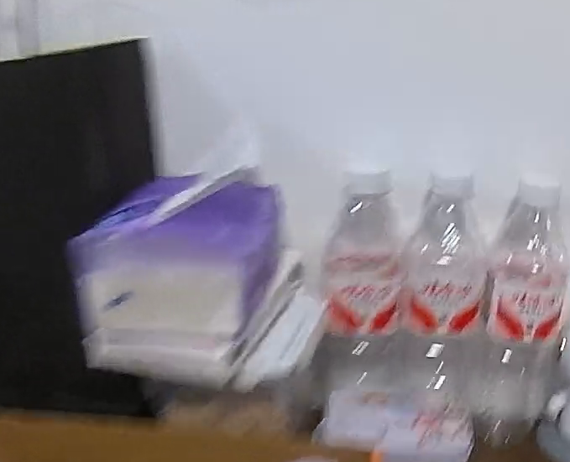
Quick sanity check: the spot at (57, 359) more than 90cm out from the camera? No
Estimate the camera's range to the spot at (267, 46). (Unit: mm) Its depth is about 456mm.
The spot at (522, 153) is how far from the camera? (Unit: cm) Roughly 45cm.
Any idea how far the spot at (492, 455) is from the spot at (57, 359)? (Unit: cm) Approximately 35cm.
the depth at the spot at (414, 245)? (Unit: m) It's 0.46m away.
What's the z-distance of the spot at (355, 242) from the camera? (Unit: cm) Roughly 47cm from the viewpoint.
